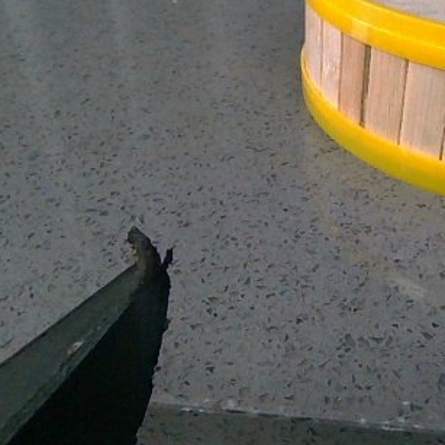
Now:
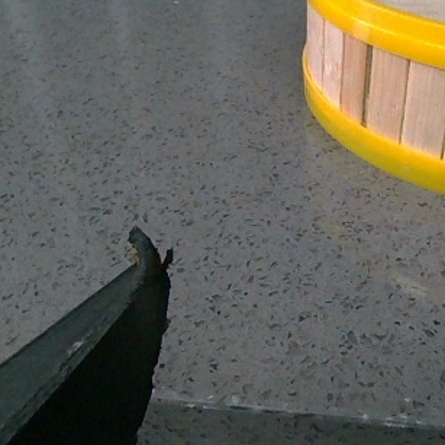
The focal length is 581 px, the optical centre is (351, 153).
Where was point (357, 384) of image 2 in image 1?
[354, 388]
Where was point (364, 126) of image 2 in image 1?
[362, 127]
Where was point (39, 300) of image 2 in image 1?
[35, 302]
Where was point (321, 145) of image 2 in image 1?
[319, 146]
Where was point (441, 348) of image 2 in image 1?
[439, 351]
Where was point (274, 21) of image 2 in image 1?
[273, 20]
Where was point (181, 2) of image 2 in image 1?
[180, 1]
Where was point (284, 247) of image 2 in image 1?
[282, 248]
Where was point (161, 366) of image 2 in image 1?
[158, 368]
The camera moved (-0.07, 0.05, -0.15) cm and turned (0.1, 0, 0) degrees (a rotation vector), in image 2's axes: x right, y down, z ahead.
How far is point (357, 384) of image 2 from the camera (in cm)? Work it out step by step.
Match in image 1: (354, 388)
Lens distortion: small
With the camera's turn undone = (354, 388) rotated by (-0.1, 0, 0) degrees = (354, 389)
Parallax in y = 389 - 384 = 5 px, too small to triangulate
Depth by eye: about 15.6 cm
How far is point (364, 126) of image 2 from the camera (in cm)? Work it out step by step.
Match in image 1: (362, 127)
Lens distortion: small
With the camera's turn undone = (362, 127) rotated by (-0.1, 0, 0) degrees = (362, 128)
Parallax in x = 362 - 364 = -2 px, too small to triangulate
Depth by eye: about 24.0 cm
